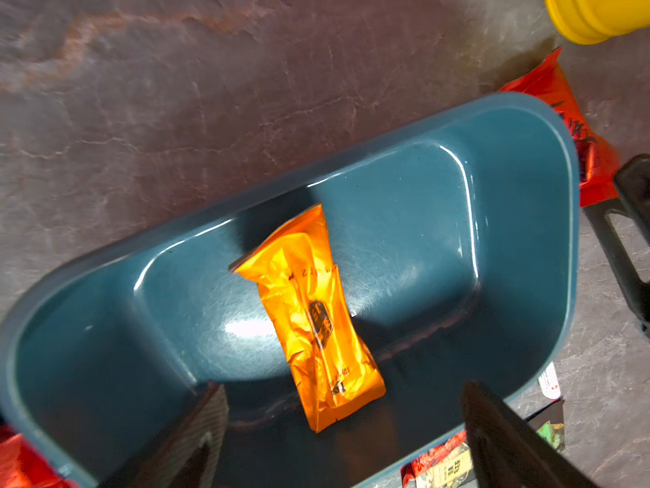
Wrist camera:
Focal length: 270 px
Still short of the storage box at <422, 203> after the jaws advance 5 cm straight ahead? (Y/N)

Y

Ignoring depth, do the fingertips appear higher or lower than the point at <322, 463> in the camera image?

Higher

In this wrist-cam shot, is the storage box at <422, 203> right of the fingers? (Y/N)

Y

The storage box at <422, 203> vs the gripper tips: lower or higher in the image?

Higher

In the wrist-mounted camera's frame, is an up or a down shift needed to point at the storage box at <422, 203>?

Up

